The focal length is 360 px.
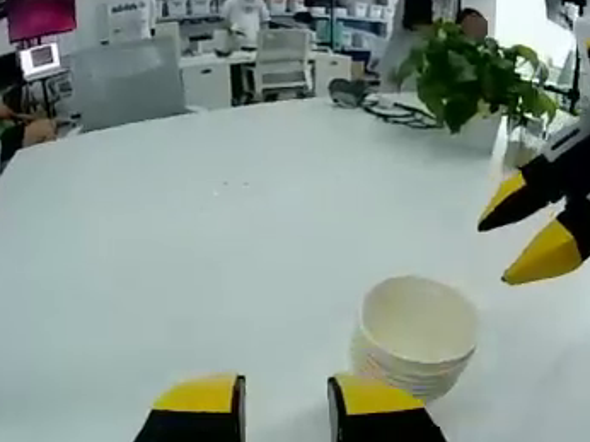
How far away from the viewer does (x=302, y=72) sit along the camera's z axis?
2946 millimetres

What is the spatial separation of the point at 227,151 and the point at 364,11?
4846mm

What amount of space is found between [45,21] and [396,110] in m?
2.403

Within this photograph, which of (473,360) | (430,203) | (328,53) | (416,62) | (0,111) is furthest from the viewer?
(328,53)

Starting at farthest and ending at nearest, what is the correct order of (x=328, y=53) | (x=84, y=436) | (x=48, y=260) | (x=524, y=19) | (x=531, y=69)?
(x=524, y=19) > (x=328, y=53) > (x=531, y=69) > (x=48, y=260) > (x=84, y=436)

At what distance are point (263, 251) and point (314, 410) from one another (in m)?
0.230

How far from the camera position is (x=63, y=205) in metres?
0.558

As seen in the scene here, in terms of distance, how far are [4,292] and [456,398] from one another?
534mm

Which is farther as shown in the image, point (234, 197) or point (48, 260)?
point (234, 197)

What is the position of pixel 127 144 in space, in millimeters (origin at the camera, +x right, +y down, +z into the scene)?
(-429, -194, 839)

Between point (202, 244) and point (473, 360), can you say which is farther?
point (202, 244)

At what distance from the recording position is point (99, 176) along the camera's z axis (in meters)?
0.667

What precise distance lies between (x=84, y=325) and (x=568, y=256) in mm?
433

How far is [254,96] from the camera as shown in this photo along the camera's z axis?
2.918 m

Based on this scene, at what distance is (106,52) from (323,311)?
143.0 cm

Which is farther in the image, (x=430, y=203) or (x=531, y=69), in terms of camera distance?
(x=531, y=69)

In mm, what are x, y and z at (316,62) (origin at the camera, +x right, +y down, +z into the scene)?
(195, -1403, 2984)

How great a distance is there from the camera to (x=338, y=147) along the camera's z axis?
796 millimetres

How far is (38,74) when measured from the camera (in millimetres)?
1932

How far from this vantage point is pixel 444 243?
1.549ft

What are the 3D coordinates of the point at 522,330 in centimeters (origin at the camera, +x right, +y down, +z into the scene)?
(24.9, 12.1, 32.6)

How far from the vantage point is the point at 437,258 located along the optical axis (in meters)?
0.441

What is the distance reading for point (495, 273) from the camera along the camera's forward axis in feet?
1.343
